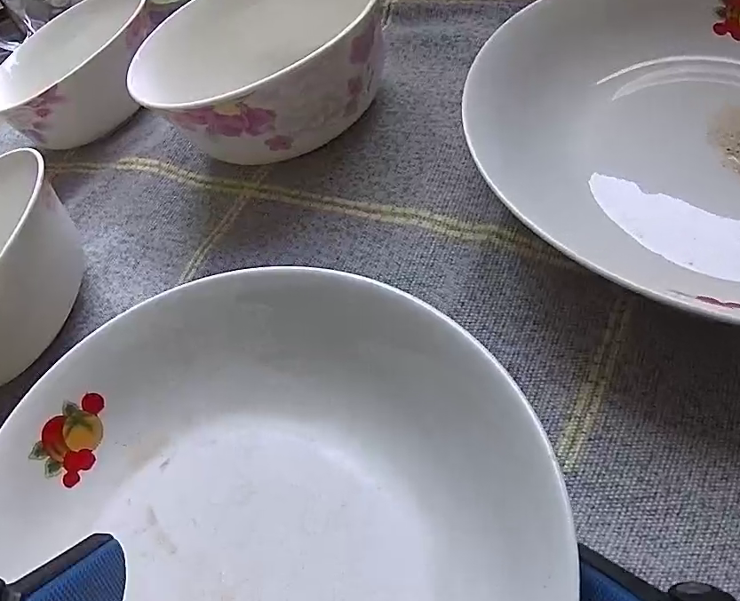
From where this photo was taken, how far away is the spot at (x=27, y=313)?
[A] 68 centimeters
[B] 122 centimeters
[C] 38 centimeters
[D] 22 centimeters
[D] 22 centimeters
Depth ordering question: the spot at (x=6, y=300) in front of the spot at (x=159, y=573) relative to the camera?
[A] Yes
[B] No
[B] No
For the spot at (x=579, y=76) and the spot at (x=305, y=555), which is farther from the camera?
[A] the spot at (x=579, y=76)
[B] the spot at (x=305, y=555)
[A] the spot at (x=579, y=76)
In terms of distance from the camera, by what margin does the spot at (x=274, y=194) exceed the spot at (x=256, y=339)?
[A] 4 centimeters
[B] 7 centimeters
[B] 7 centimeters
